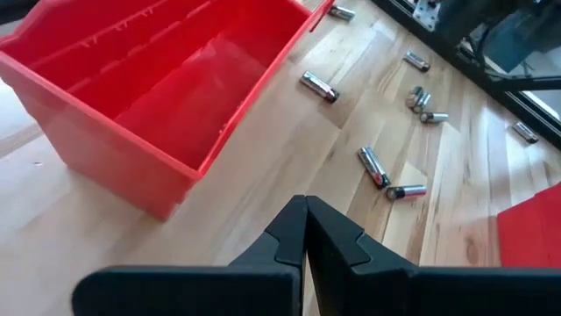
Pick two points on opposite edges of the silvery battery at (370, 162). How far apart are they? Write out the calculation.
Physical size: about 4.9 cm
Edges: (362, 147), (385, 187)
Size in pixels = sqrt((385 - 362)^2 + (187 - 147)^2) = 46 px
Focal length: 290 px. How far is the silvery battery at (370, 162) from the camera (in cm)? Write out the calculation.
Depth = focal length * physical size / size in pixels = 290 * 4.9 / 46 = 30.9 cm
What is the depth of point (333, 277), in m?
0.069
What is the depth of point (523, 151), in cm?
50.6
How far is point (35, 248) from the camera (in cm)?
16.4
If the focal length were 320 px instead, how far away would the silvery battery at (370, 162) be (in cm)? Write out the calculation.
Depth = focal length * physical size / size in pixels = 320 * 4.9 / 46 = 34.1 cm
